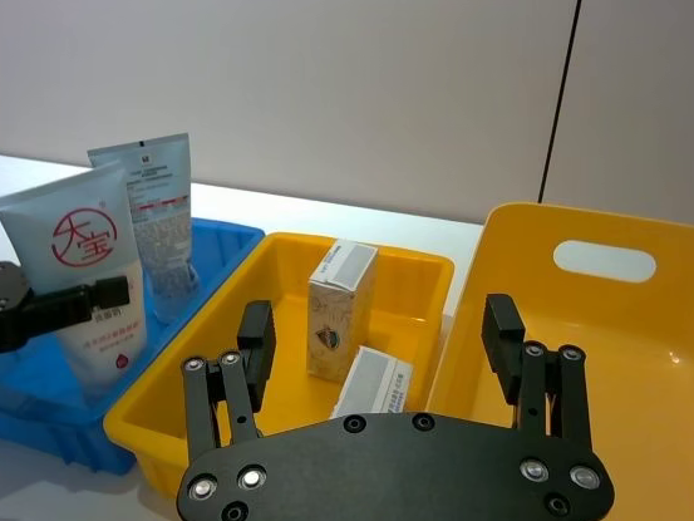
Need the farther of pixel <428, 161> and pixel <527, 424> from the camera. Answer: Pixel <428, 161>.
what depth is pixel <344, 275> at
(in millimeters) Answer: 343 millimetres.
Is the gap between the camera and pixel <338, 413> smaller than 100 millimetres? (yes/no) Answer: No.
Pixel <482, 402> — depth, in millimeters? Answer: 376 millimetres.
Checking: how far is pixel <249, 514> from my camera right now, in millimeters? Answer: 102 millimetres.
Checking: how far is pixel <561, 147> from my camera right now, in millimeters? Answer: 501 millimetres.
